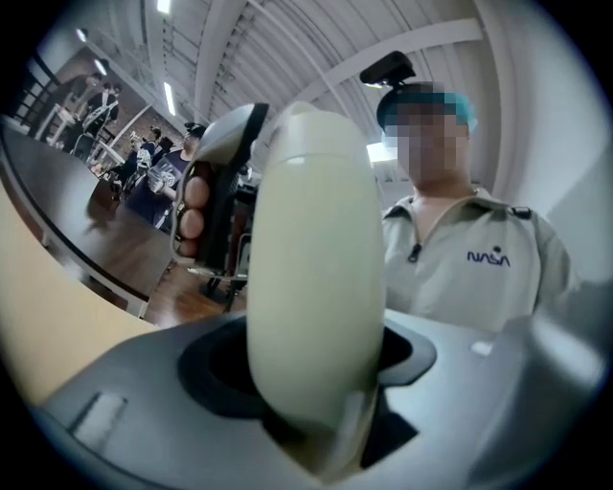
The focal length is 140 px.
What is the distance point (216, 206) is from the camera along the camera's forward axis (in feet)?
0.323

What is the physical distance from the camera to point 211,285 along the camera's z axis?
2114mm

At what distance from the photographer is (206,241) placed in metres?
0.103

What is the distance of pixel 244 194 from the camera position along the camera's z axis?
0.166 metres

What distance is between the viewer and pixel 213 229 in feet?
0.334
